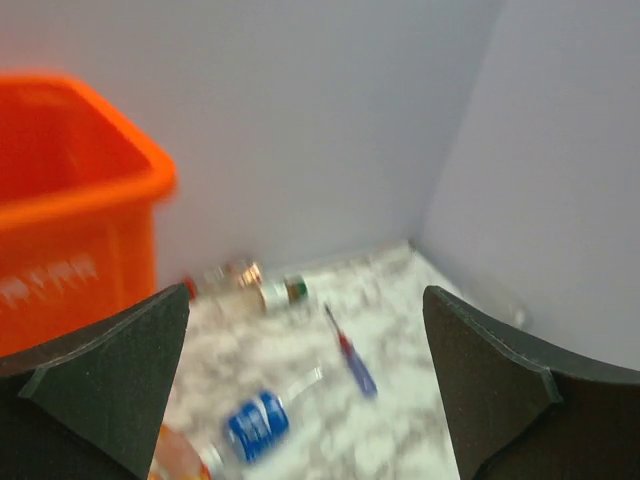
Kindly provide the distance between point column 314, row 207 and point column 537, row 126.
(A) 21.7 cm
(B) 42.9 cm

B

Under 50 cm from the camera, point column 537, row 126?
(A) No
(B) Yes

A

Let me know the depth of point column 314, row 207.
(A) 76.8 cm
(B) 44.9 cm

A

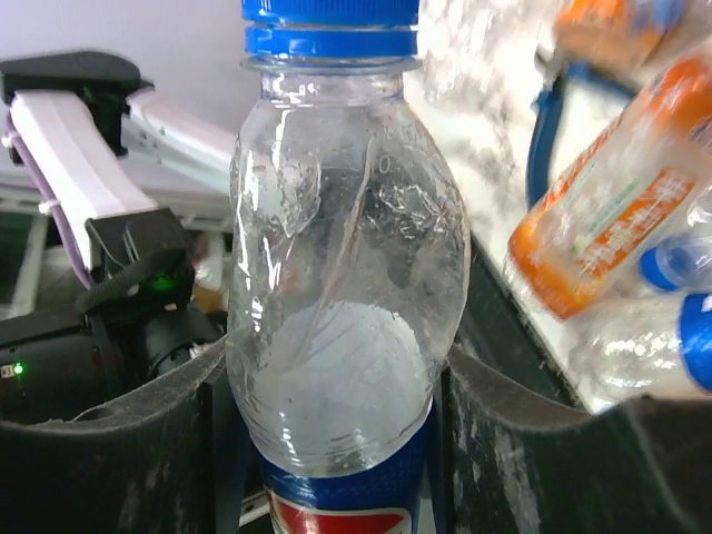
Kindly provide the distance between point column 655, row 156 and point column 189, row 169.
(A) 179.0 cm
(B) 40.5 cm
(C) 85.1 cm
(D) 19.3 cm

B

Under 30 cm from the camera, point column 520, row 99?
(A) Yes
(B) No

B

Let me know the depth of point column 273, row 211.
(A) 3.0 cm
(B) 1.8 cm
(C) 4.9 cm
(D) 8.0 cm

D

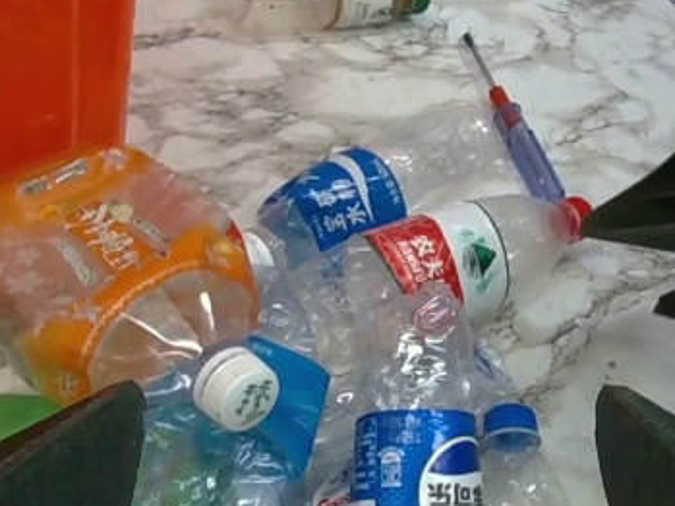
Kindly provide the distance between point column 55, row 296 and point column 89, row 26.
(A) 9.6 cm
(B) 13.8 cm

B

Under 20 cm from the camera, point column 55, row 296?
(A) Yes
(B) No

B

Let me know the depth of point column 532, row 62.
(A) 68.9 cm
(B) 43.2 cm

A

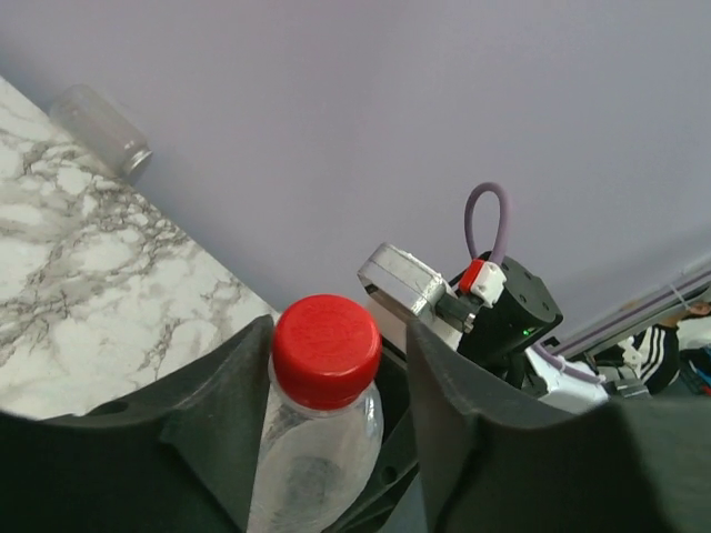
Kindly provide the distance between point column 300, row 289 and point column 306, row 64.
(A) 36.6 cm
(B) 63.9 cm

A

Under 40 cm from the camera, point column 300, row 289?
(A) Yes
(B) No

B

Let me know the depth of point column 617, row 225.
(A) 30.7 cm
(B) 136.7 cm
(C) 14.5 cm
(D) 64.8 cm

D

